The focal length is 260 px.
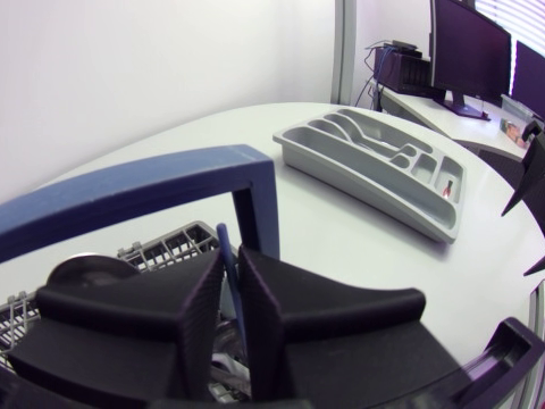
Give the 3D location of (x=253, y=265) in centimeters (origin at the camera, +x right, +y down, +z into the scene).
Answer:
(-0.6, 1.9, 8.0)

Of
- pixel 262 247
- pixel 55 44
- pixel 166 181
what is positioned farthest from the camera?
pixel 55 44

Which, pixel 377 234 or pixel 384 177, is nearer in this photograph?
pixel 377 234

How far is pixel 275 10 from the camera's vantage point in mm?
720

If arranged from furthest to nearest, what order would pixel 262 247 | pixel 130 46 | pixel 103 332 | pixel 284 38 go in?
pixel 284 38 → pixel 130 46 → pixel 262 247 → pixel 103 332

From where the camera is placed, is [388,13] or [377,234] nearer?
[377,234]

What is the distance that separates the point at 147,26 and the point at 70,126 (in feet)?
1.004

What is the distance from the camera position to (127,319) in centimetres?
3.6

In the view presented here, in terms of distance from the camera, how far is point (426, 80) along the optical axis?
3.381ft

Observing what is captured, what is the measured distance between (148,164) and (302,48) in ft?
3.474

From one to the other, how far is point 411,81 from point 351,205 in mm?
1032

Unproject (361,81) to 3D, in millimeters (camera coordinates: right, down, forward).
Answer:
(533, -679, 1287)

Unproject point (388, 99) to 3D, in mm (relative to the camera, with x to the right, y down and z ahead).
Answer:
(598, -499, 1114)

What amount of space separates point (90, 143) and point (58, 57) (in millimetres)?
229

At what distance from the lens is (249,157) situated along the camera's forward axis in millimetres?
82

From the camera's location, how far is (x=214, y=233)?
6.95 inches

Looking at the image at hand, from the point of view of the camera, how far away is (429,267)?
11.86 inches

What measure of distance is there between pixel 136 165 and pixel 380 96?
138.5 centimetres

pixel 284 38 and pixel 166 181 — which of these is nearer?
pixel 166 181

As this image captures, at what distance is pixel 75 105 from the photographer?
41.6cm

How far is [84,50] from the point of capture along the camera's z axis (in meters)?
0.372

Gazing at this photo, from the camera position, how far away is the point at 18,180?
363 millimetres

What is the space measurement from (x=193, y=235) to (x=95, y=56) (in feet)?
1.736
